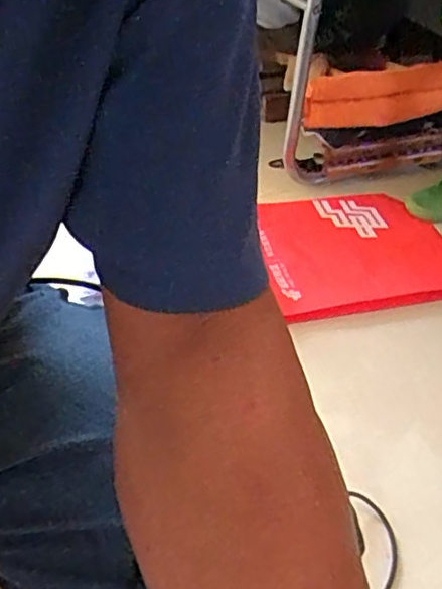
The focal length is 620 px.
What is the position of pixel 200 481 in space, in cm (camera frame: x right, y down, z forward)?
(-0.7, 7.1, 23.8)

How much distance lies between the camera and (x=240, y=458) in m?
0.236

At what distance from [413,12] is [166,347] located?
1120mm

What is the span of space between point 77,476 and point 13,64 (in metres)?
0.207

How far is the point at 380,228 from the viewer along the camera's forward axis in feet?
3.503

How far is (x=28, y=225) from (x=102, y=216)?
0.104ft

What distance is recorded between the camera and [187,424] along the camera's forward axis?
0.825 ft

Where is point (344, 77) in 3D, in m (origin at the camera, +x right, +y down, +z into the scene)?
(0.236, -0.414, 1.143)

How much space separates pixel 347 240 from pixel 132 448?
33.35 inches

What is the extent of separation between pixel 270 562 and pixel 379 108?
41.76 inches

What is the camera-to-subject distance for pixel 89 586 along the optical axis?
308 mm

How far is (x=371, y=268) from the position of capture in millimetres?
982

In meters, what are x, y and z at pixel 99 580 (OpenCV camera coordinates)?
(-0.058, 0.136, 0.306)

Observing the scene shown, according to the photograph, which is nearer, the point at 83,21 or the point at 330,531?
the point at 83,21

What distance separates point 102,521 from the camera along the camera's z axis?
314 millimetres

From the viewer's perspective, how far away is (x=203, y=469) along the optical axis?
24.0 cm

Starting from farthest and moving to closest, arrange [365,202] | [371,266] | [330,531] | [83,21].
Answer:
[365,202]
[371,266]
[330,531]
[83,21]

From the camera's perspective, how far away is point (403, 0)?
1.145m

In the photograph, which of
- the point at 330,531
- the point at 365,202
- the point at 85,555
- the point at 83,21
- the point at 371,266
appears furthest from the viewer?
the point at 365,202

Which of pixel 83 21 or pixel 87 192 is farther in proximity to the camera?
pixel 87 192

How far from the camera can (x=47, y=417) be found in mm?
348

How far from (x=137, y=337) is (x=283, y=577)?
0.120 m

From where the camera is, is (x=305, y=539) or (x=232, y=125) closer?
(x=305, y=539)
